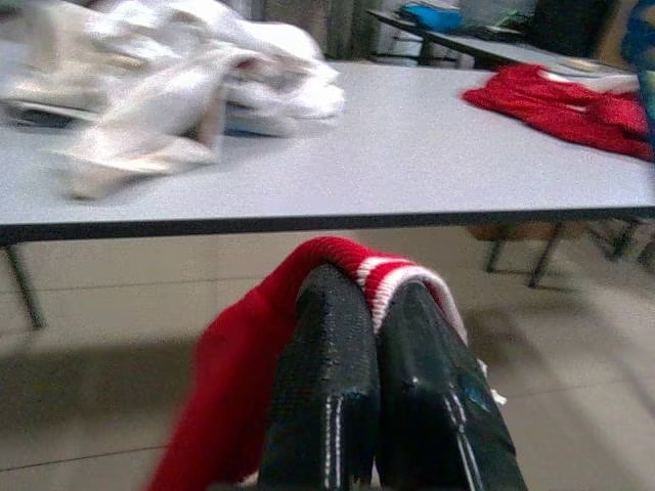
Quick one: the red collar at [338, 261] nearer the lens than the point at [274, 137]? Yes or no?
Yes.
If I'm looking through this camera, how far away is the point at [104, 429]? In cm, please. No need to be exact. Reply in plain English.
The camera sees the point at [104, 429] at a depth of 89 cm.
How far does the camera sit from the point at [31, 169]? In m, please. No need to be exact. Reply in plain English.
From where the picture was taken, the point at [31, 169] is about 0.34 m away.
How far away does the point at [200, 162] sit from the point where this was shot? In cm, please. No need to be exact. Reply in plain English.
Looking through the camera, the point at [200, 162] is about 38 cm away.
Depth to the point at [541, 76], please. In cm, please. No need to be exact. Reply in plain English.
From the lens, the point at [541, 76] is about 78 cm away.
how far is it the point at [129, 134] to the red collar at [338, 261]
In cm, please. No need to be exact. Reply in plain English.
A straight line from the point at [129, 134] to the red collar at [338, 261] would be 32 cm long.
